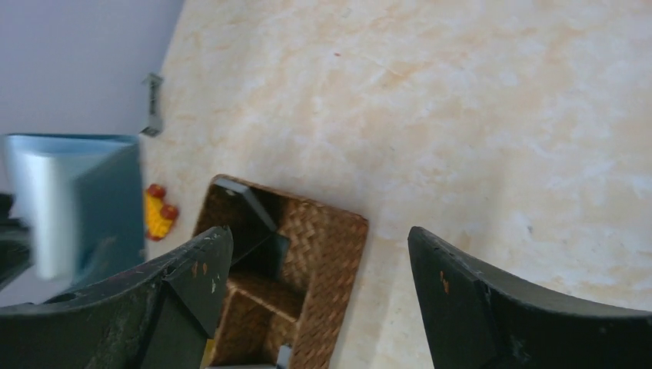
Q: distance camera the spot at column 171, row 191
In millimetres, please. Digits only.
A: 588
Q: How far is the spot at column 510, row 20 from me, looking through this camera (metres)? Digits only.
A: 0.339
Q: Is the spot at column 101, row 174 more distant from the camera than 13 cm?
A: yes
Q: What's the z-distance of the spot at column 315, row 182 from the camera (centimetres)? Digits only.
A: 42.2
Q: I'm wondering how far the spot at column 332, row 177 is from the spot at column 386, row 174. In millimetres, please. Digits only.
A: 70
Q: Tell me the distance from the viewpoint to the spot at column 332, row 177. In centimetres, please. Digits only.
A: 41.1
